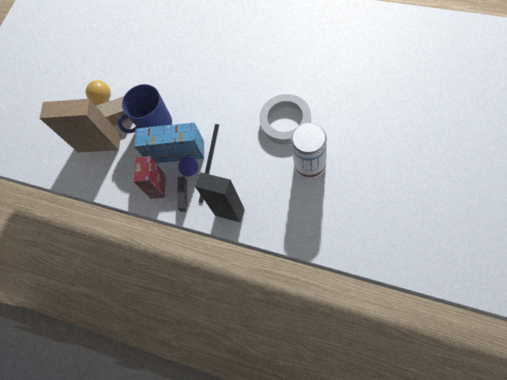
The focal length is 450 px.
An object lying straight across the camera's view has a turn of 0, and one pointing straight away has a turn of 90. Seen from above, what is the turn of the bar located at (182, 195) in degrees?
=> 87
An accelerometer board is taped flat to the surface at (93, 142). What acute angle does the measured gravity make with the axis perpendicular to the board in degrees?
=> 90
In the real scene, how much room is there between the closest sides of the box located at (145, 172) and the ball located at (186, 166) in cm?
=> 3.5
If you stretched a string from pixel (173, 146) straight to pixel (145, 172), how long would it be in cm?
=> 8.5
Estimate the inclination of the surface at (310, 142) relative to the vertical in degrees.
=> 90
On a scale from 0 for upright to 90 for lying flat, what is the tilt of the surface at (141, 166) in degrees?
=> 90
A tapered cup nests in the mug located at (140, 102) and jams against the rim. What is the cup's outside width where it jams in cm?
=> 8.0
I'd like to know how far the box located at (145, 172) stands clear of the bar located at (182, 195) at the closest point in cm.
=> 3.4
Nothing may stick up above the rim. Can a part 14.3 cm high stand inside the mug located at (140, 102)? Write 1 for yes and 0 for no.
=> 0
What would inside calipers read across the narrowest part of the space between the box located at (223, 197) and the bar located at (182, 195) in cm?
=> 6.1
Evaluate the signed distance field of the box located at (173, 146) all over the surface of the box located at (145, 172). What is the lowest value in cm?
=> 3.1
